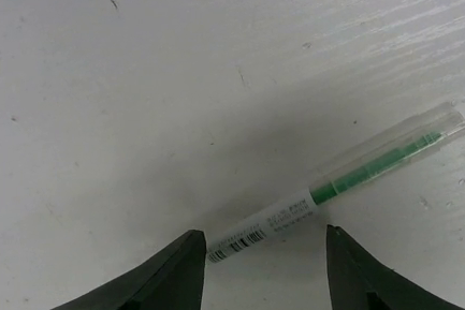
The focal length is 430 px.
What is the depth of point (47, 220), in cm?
17.1
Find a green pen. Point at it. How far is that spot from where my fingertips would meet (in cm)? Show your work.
Where the fingertips would meet: at (265, 237), depth ≈ 14.9 cm
Green pen: at (426, 131), depth ≈ 13.7 cm
Forward = object depth − fingertip depth = 13.7 − 14.9 = -1.2 cm
Right of the fingertips ≈ 5.3 cm
Down from the fingertips ≈ -3.6 cm
Total distance = √(forward² + right² + down²) = √((-1.2)² + 5.3² + (-3.6)²) = 6.5 cm
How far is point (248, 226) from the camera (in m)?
0.159
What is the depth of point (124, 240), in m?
0.169
